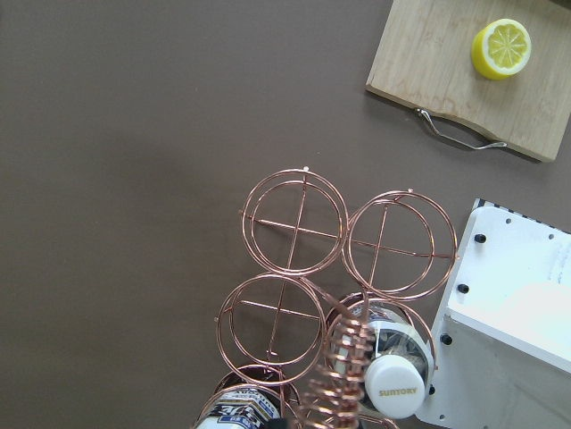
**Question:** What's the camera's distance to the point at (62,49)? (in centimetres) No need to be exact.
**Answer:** 40 cm

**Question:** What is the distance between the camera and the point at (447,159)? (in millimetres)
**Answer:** 467 mm

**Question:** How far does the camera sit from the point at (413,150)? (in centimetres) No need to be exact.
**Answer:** 46 cm

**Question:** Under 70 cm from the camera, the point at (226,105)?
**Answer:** yes

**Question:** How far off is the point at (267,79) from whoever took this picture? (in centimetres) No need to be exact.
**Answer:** 43 cm

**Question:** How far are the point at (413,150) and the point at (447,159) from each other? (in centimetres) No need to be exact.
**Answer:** 4 cm

